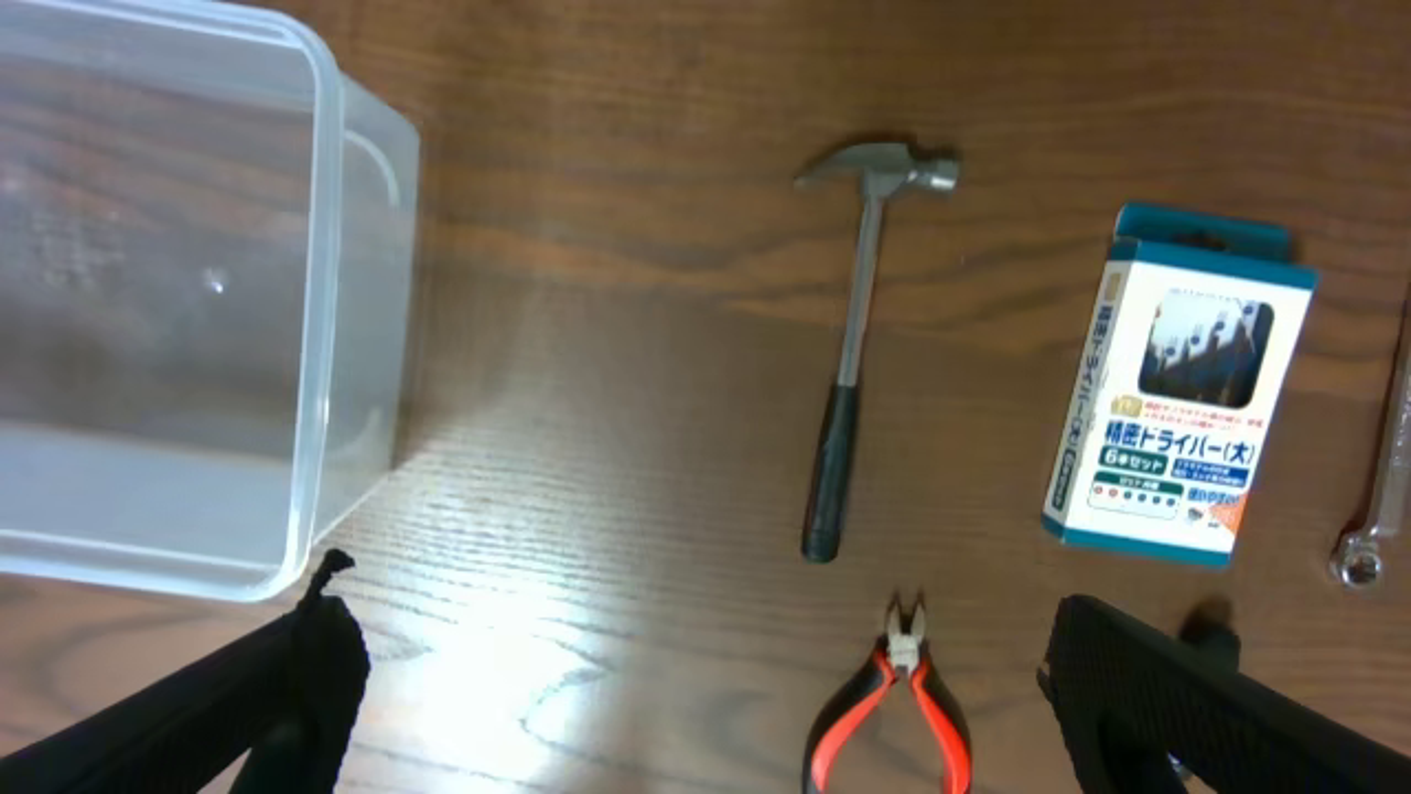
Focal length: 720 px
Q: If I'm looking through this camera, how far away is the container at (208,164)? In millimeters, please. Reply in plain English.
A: 307 mm, roughly.
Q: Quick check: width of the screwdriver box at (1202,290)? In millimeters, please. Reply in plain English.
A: It's about 79 mm across.
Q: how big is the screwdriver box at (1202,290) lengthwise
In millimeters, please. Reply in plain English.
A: Roughly 150 mm at its longest.
